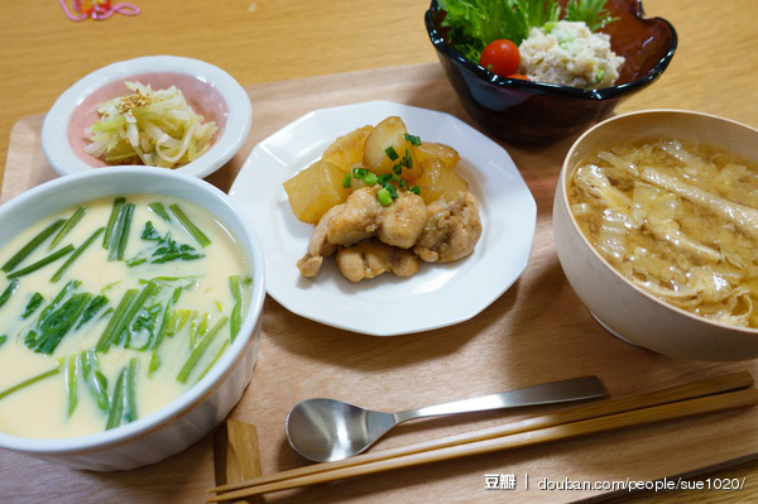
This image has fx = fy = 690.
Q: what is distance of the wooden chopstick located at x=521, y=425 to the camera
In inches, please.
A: Estimated at 10.8in.
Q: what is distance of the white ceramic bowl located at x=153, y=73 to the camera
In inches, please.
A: Estimated at 15.2in.
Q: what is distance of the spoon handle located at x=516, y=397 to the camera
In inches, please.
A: Estimated at 11.2in.
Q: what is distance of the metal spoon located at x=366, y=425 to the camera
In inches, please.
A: Estimated at 10.9in.
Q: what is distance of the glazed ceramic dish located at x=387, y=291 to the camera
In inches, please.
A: Estimated at 12.7in.
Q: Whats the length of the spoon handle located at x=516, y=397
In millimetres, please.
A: My estimate is 87mm.
